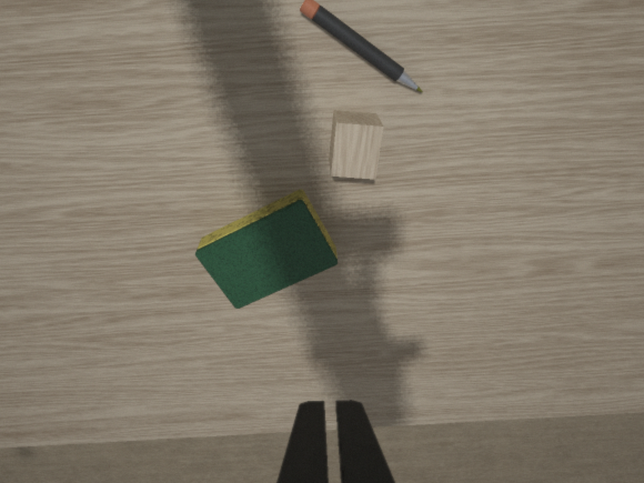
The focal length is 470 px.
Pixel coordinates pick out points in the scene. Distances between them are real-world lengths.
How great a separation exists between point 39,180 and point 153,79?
0.140 meters

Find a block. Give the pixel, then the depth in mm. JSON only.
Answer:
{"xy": [355, 144], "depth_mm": 359}

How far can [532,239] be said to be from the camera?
0.450 metres

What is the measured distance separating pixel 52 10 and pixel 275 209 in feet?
0.717

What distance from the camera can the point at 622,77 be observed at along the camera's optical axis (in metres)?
0.381

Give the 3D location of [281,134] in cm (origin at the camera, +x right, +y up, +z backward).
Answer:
(-3.4, 8.9, -39.4)

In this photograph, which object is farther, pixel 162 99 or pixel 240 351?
pixel 240 351

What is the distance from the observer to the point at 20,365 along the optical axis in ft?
1.660

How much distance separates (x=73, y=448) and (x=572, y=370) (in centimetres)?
150.5

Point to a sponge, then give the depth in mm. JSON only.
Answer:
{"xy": [268, 250], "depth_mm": 412}

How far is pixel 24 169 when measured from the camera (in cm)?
40.1

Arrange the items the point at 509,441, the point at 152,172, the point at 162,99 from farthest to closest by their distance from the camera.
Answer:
the point at 509,441, the point at 152,172, the point at 162,99

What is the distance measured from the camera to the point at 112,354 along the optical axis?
503mm

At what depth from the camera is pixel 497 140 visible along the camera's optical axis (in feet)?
1.320

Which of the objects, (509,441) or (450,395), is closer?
(450,395)

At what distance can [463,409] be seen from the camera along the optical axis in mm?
559

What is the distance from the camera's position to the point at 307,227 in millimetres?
402

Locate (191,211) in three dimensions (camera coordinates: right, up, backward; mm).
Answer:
(-118, 27, -425)

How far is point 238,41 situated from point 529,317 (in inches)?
15.25

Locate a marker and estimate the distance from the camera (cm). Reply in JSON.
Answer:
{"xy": [356, 42], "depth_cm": 35.1}
